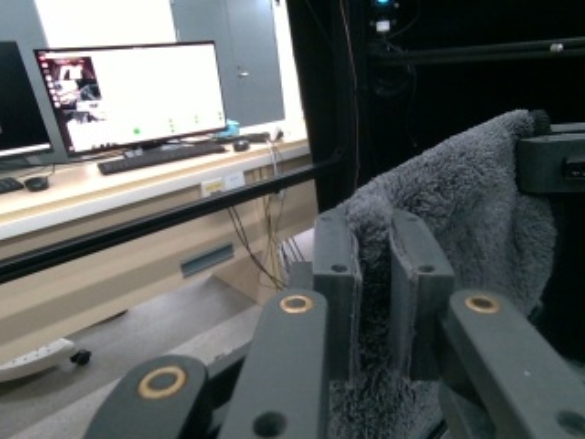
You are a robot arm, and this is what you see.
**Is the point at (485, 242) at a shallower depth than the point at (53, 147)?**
Yes.

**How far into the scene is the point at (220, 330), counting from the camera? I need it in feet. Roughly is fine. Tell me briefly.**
Somewhere near 6 ft.

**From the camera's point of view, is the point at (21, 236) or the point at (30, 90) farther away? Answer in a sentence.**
The point at (30, 90) is further.

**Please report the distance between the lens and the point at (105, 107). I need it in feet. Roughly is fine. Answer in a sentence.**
It's about 5 ft away.

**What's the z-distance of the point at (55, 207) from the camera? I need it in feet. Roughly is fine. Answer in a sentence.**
I'd say 4 ft.

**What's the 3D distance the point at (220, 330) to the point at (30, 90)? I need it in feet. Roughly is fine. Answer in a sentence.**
My estimate is 4 ft.

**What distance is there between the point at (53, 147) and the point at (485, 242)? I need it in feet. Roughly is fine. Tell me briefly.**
Close to 5 ft.

